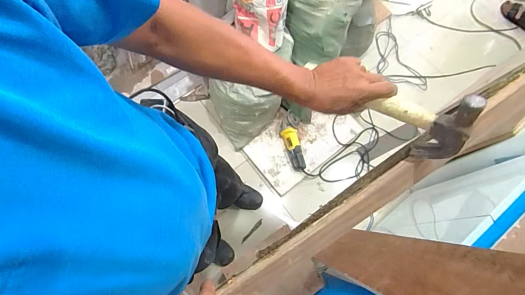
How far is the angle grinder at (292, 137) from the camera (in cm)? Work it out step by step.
Edge pixels: (286, 110), (296, 171)
Physical size ≈ 30.5 cm
Size in the image = √((296 - 286)² + (171 - 110)²) = 62 px
Focal length ≈ 290 px
Depth = focal length · physical size / size in the image = 290 · 30.5 / 62 = 142.7 cm
